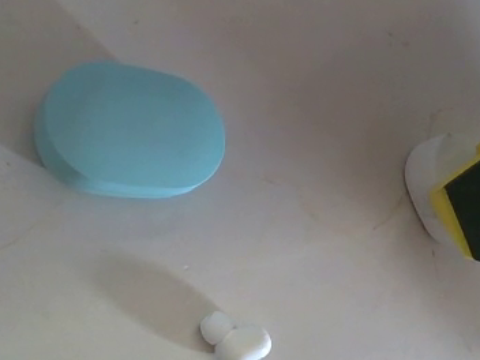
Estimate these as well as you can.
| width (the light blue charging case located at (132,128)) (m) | 0.042 |
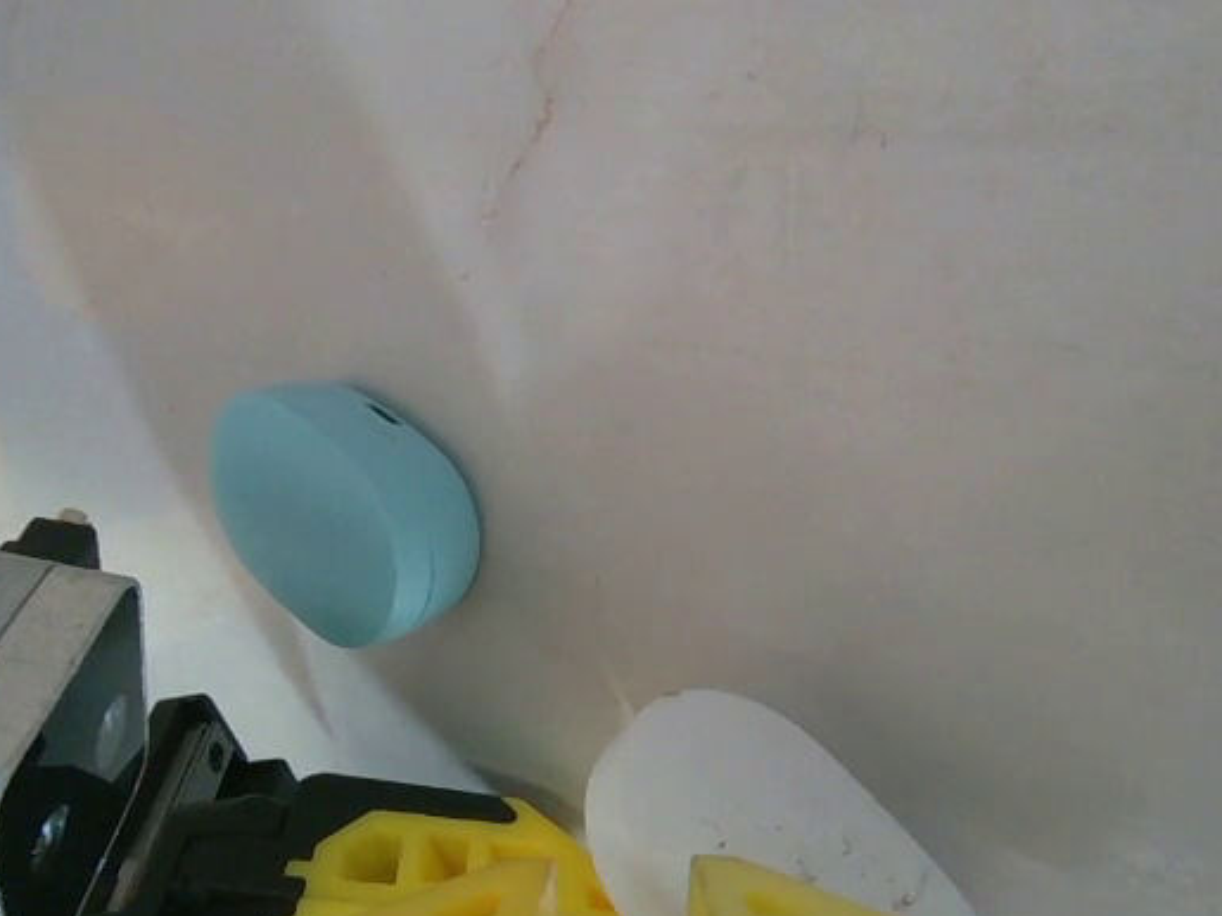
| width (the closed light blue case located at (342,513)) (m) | 0.057 |
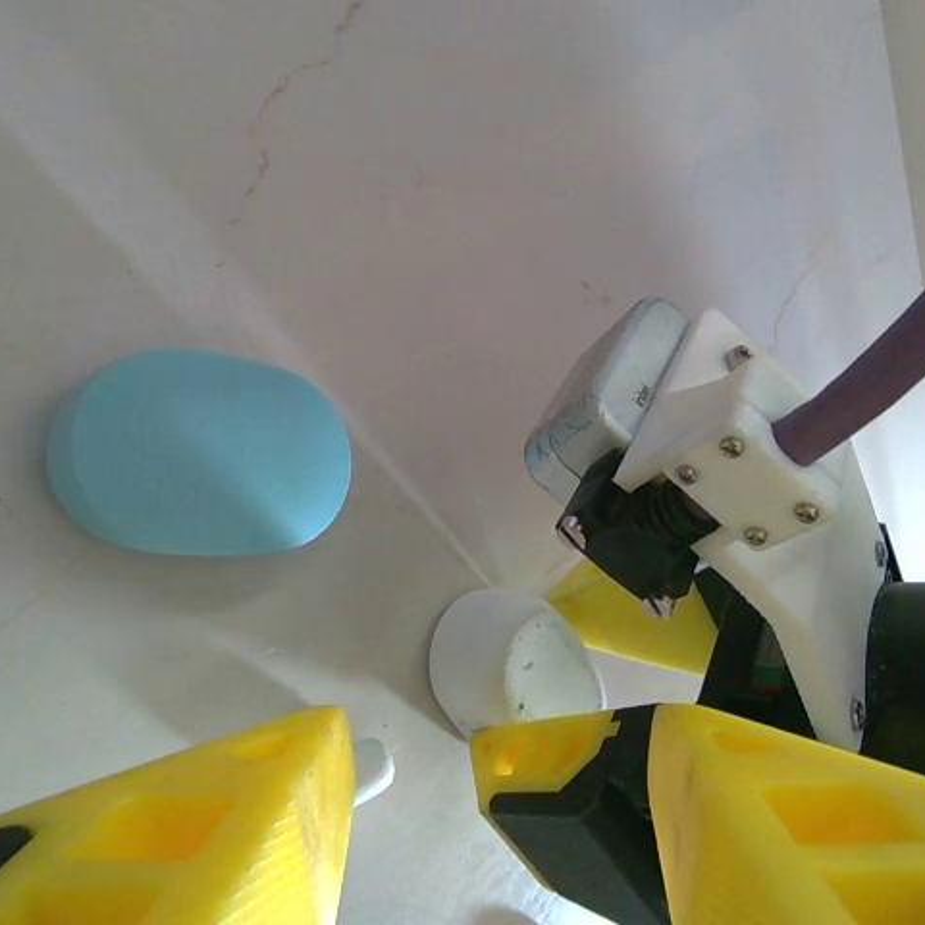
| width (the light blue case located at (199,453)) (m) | 0.040 |
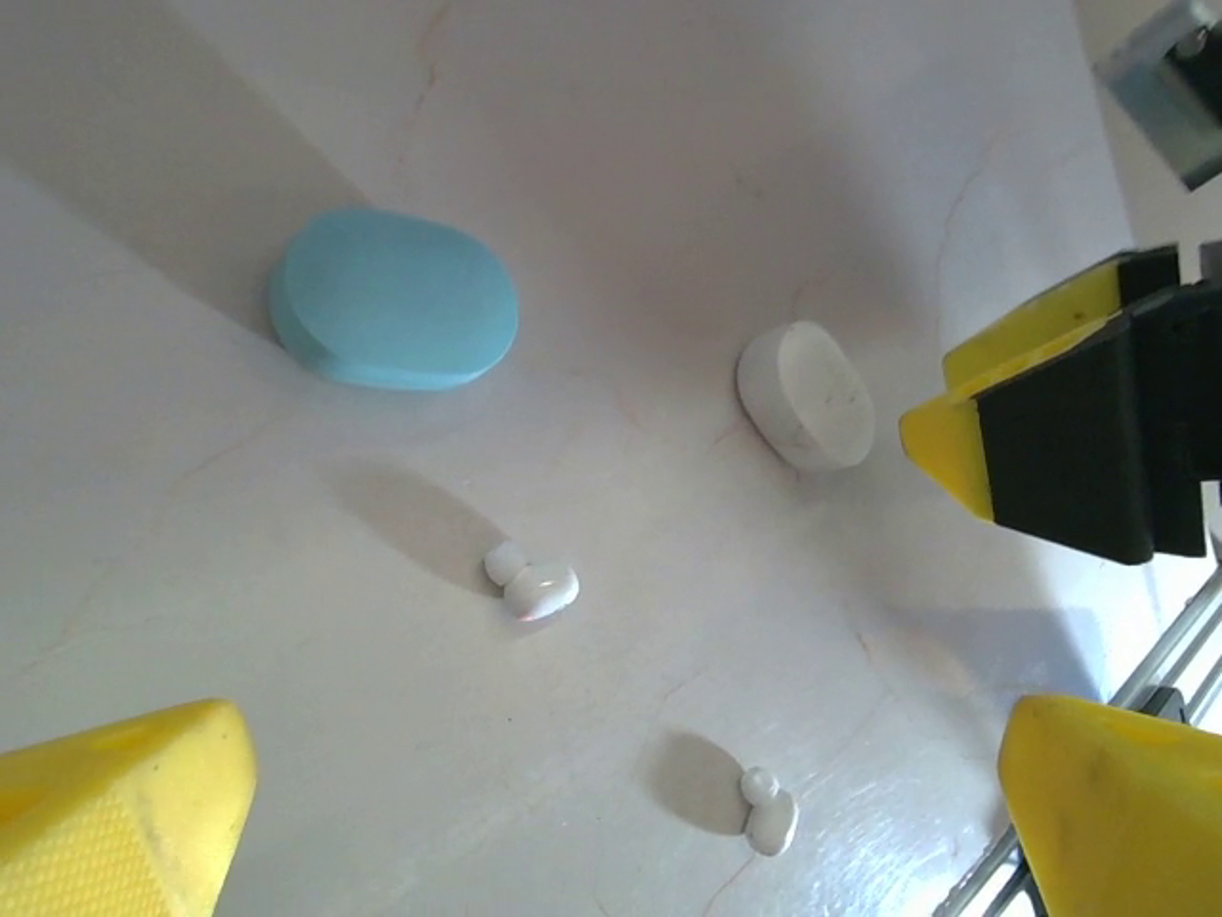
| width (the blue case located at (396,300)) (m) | 0.060 |
